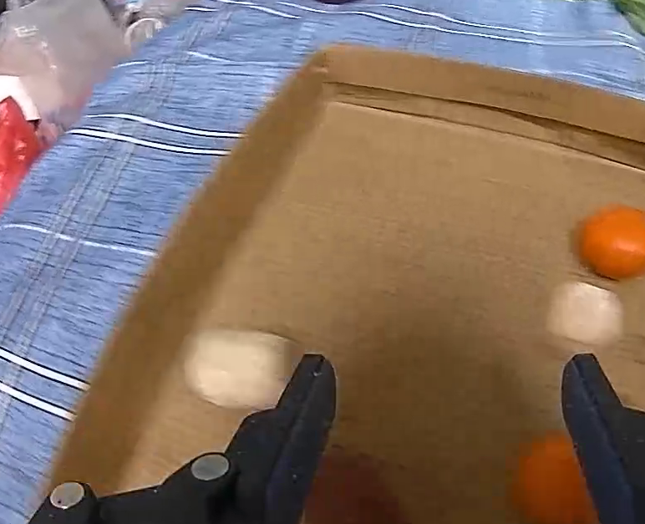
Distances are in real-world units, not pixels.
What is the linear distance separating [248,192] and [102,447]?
0.419 ft

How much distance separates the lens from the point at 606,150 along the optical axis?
23.2 cm

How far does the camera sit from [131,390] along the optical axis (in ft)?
0.594

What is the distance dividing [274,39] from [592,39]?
8.84 inches

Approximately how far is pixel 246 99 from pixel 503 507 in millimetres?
252

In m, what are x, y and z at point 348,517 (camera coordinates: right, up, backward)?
(0.005, -0.086, -0.159)

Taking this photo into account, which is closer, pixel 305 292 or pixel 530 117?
pixel 305 292

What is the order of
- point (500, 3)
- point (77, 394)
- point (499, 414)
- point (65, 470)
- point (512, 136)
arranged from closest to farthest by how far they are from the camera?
point (65, 470), point (499, 414), point (77, 394), point (512, 136), point (500, 3)

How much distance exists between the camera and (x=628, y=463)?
0.069 metres

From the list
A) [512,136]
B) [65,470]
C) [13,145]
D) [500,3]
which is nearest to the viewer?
[65,470]

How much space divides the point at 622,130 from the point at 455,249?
108mm

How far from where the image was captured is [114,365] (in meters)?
0.174

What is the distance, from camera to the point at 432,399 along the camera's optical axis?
0.179m

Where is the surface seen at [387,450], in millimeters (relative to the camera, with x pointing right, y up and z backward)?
(20, -66, -171)

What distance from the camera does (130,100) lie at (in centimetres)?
30.2

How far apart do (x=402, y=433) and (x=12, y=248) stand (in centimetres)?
22.1

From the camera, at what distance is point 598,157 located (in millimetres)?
237

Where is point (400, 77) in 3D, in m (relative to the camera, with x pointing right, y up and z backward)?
(0.038, 0.096, -0.254)

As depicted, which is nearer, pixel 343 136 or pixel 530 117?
pixel 530 117

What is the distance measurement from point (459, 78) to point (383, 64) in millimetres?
41

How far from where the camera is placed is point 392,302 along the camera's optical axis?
0.674 feet

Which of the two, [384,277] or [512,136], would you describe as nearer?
[384,277]

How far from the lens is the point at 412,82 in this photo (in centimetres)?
25.4
